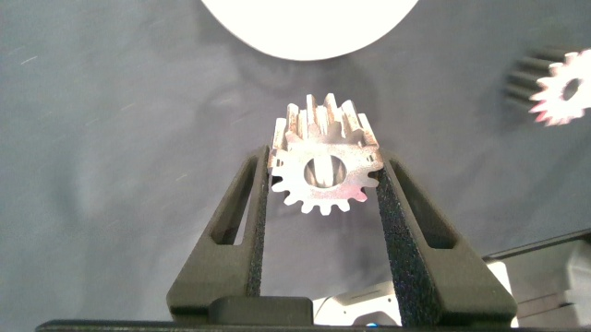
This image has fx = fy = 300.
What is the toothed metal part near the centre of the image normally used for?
It is normally used to transmit rotation between parts of a machine.

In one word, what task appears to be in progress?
Grasping

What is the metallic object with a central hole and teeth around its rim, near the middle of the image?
It is a gear.

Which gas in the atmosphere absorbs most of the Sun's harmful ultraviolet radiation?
Ozone absorbs most of the Sun's harmful ultraviolet radiation.

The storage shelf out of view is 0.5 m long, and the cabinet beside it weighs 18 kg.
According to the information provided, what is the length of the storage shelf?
The storage shelf is 0.5 m long.

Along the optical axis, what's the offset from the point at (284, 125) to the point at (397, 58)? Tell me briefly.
The gap is 8 centimetres.

